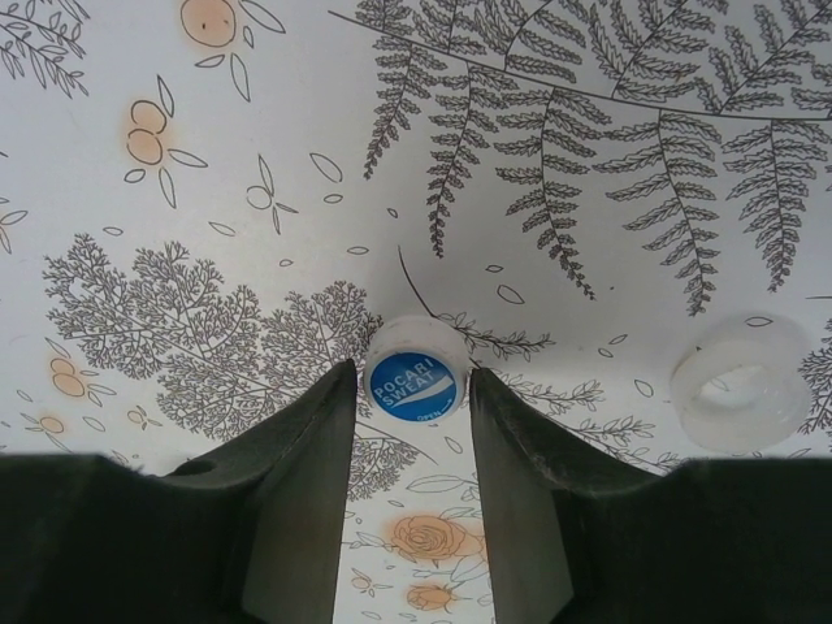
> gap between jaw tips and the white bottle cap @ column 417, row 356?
0.6 inches in a straight line.
